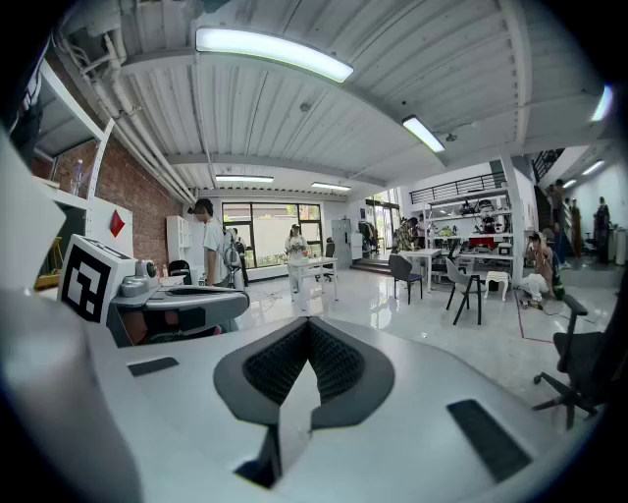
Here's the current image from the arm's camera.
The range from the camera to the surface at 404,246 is 2.8 metres.
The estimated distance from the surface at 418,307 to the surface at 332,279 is 2.4 metres.
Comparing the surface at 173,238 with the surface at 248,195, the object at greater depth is the surface at 248,195.
